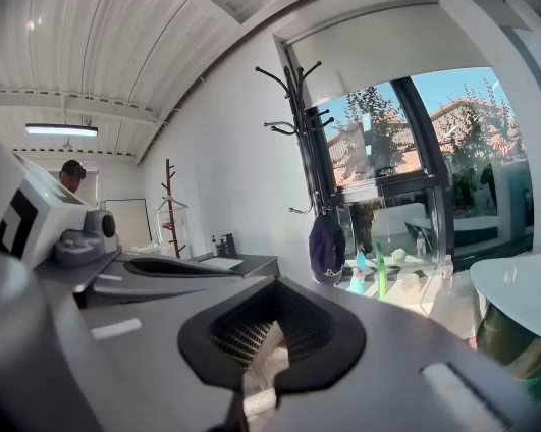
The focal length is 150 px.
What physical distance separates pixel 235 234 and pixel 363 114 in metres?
1.278

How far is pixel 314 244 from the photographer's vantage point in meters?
0.484

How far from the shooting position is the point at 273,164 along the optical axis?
925 mm

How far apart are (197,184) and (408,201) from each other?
176.6 centimetres

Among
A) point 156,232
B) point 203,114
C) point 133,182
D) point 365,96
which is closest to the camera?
point 365,96

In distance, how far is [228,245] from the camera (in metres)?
1.161

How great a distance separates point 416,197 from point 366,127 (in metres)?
0.563

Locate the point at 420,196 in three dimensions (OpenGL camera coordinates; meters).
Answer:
(0.950, 0.108, -0.731)

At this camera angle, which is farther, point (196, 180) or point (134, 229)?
point (134, 229)

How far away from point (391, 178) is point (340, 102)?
0.655 m

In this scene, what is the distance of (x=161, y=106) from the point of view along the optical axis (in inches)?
65.41

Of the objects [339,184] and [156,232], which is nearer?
[339,184]

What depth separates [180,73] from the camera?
124.0cm

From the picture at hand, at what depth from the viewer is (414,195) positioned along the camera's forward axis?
2.451ft

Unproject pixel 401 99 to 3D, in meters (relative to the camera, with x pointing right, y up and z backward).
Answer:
(0.852, 0.742, -0.637)

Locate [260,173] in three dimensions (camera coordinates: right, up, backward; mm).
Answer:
(-69, 279, -990)

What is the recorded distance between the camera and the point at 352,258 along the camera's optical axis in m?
1.059

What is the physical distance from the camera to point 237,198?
3.702 ft

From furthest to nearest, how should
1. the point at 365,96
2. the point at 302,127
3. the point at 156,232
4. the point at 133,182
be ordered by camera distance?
the point at 133,182 > the point at 156,232 > the point at 365,96 > the point at 302,127

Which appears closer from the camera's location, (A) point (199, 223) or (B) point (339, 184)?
(B) point (339, 184)

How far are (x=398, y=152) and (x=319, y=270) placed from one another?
0.891 meters

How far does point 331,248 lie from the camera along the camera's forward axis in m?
0.447

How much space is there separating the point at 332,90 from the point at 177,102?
2.159m
